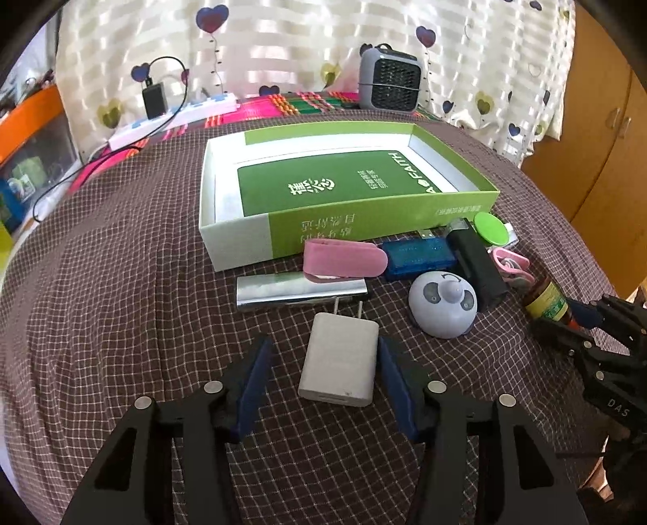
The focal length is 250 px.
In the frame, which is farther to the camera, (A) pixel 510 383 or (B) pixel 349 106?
(B) pixel 349 106

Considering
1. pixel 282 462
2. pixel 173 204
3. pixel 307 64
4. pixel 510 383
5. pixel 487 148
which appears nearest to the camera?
pixel 282 462

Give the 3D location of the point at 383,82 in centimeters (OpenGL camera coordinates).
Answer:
(10.2, 32.4, -31.8)

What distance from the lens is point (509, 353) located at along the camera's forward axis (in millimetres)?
123

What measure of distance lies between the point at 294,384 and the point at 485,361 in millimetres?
111

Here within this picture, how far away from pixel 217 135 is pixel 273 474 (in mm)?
360

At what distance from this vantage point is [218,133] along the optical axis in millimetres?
278

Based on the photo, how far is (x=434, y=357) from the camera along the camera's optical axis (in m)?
0.123

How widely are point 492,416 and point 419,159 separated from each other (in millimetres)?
278

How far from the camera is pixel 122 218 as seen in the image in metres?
0.174

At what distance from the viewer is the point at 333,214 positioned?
0.139 meters

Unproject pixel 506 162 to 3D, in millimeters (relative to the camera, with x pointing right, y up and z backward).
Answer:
(330, 201, -323)

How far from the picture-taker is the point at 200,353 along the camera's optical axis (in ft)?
0.379

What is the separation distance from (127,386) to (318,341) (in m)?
0.112

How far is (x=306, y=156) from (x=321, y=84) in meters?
0.377

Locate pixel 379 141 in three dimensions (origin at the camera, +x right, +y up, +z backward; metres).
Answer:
(0.068, 0.159, -0.260)

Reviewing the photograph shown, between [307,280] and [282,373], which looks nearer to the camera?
[282,373]

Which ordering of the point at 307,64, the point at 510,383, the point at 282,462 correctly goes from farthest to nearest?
the point at 307,64, the point at 510,383, the point at 282,462

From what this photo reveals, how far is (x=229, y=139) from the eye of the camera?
20.6cm

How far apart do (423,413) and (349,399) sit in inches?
1.52

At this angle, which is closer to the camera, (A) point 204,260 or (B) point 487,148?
(A) point 204,260

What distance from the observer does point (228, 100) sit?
34.0 centimetres

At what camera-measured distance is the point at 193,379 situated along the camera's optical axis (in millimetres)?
107
